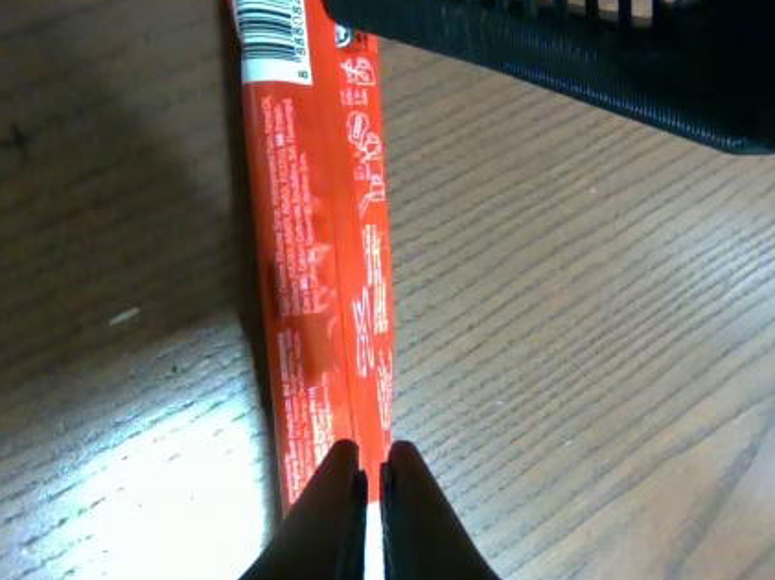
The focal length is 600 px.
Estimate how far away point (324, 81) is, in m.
0.12
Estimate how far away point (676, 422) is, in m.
0.18
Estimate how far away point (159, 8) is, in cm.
10.7
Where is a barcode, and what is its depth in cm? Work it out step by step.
Location: (271, 52)
Edge pixels: (237, 9), (304, 4)
Size in pixels = sqrt((304 - 237)**2 + (9 - 4)**2) = 67 px
Physical size ~ 1.3 cm
Depth = focal length * physical size / size in pixels = 600 * 1.3 / 67 = 11.6 cm
